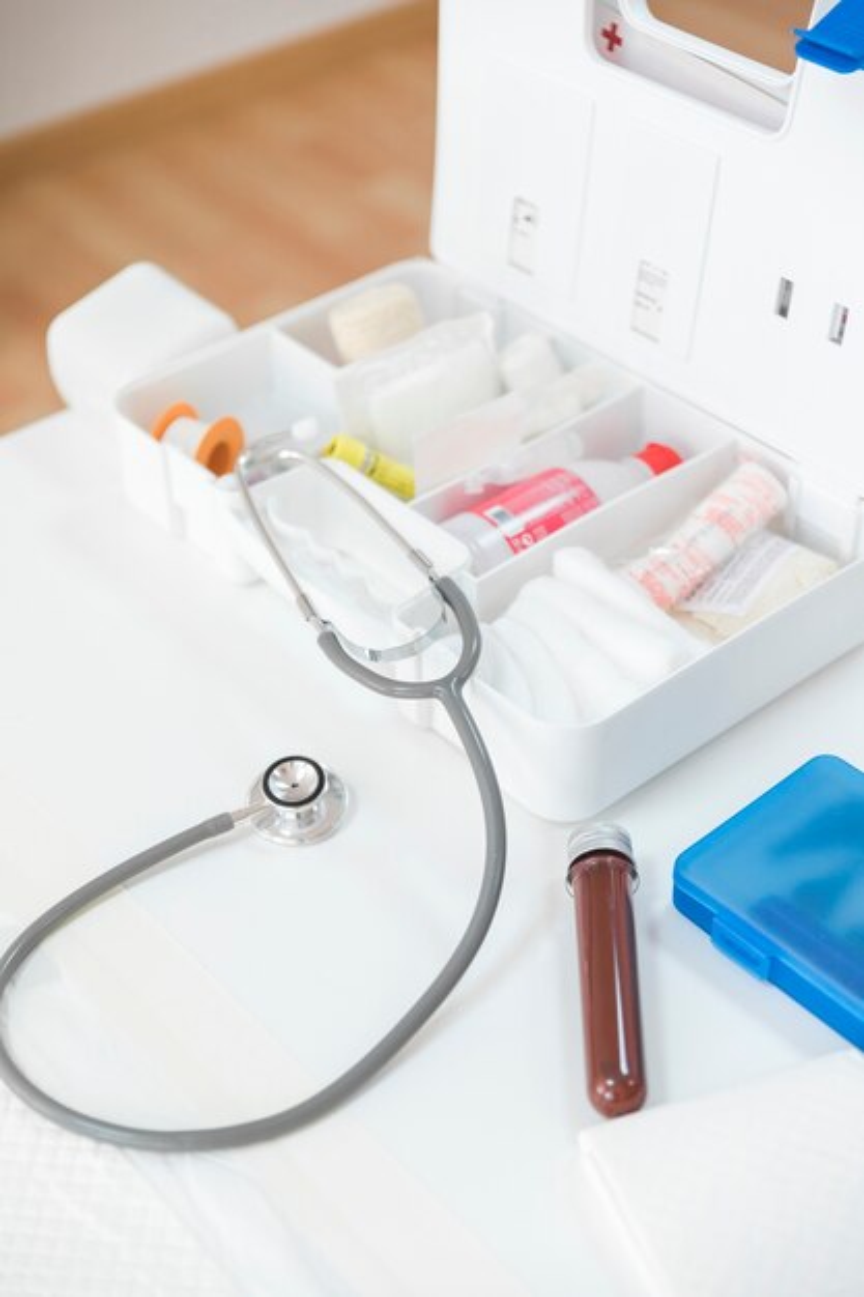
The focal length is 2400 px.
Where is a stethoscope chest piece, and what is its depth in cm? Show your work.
Location: (297, 802)
Edges: (253, 813), (347, 792)
Apparent size = √((347 - 253)² + (813 - 792)²) = 96 px
Real size ≈ 4.5 cm
Distance from the camera = focal length · real size / apparent size = 2400 · 4.5 / 96 = 112.5 cm
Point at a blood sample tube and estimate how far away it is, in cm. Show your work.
Location: (608, 966)
Edges: (597, 825), (618, 1115)
Apparent size = √((618 - 597)² + (1115 - 825)²) = 291 px
Real size ≈ 12.6 cm
Distance from the camera = focal length · real size / apparent size = 2400 · 12.6 / 291 = 103.9 cm
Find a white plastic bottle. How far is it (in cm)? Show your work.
Location: (550, 502)
Edges: (463, 541), (674, 450)
Apparent size = √((674 - 463)² + (541 - 450)²) = 230 px
Real size ≈ 11.9 cm
Distance from the camera = focal length · real size / apparent size = 2400 · 11.9 / 230 = 124.2 cm
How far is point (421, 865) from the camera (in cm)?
110.9
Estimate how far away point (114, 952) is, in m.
1.071
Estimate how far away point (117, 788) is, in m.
1.146
